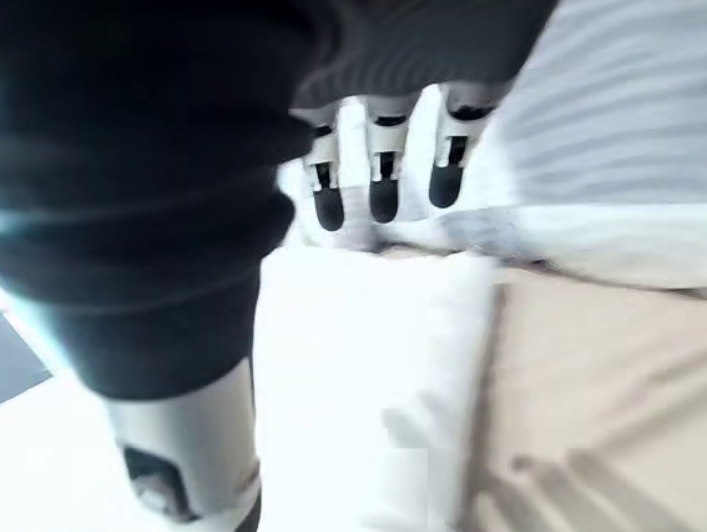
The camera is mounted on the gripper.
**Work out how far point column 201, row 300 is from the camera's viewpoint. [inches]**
2.6 inches

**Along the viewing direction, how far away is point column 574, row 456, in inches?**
9.7 inches

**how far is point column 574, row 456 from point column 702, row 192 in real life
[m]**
0.227 metres

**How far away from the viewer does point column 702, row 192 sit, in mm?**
318 millimetres

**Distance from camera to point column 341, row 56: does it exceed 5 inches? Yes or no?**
no

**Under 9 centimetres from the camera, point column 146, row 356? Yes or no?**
yes

